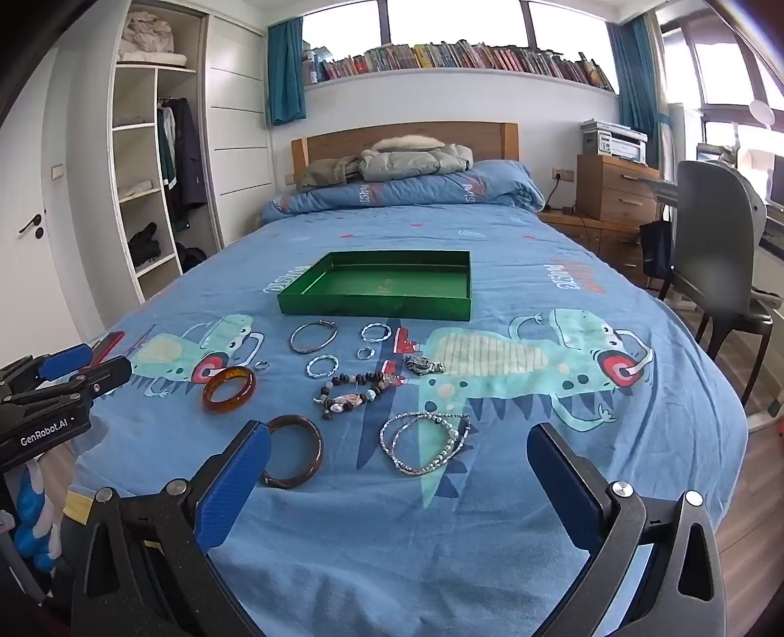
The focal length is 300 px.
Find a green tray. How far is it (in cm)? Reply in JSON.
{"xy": [398, 284], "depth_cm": 53.4}
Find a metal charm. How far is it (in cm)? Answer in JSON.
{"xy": [420, 366], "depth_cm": 34.1}
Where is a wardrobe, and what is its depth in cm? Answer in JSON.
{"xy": [221, 107], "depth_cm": 122.8}
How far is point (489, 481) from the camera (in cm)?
22.2
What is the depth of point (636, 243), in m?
1.457
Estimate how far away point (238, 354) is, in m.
0.397
